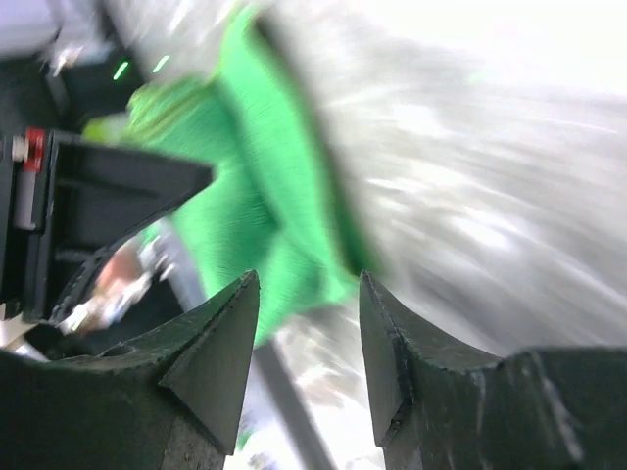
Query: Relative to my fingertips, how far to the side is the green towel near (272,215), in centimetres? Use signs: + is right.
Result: -2.1
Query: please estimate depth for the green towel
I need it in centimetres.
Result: 20.3
